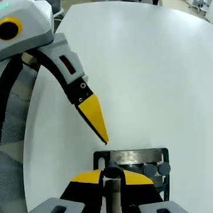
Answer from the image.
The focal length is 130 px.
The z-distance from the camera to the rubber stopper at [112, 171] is 11.4 cm.
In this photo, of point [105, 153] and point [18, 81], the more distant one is point [18, 81].
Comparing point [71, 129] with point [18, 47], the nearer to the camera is point [18, 47].
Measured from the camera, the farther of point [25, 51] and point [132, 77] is point [132, 77].
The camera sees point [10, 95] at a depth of 23.4 cm.
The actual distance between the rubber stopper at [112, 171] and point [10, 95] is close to 27.9 cm.
